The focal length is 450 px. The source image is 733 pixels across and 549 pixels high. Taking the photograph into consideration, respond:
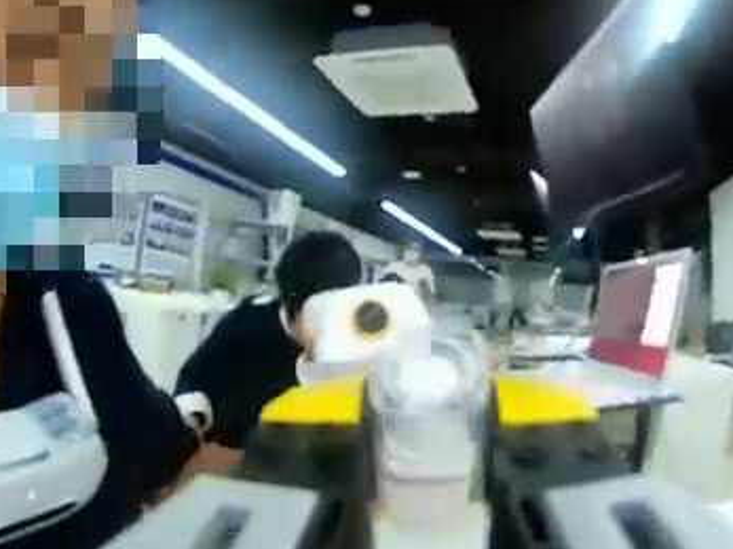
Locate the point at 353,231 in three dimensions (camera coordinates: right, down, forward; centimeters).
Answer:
(-17.6, -59.5, 611.7)

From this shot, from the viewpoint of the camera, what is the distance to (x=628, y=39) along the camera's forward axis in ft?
1.923

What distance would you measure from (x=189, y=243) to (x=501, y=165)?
12.502 feet

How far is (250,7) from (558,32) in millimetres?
1962

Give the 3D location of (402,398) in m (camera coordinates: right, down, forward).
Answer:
(0.008, 0.032, 0.112)

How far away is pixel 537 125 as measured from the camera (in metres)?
1.084

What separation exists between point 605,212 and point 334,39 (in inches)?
95.00

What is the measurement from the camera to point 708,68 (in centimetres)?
216.7

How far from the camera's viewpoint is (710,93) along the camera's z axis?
8.063 feet

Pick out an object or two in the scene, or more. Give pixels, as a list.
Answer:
- clear-capped jar (427, 417)

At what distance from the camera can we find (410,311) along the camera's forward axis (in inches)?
10.54

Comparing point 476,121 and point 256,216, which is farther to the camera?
point 256,216

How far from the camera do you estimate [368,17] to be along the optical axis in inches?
93.66

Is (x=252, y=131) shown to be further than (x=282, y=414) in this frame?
Yes

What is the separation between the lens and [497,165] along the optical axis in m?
4.586

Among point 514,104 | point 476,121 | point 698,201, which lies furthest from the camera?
point 698,201

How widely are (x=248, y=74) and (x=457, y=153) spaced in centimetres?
231.5

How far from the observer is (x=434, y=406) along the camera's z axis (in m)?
0.109
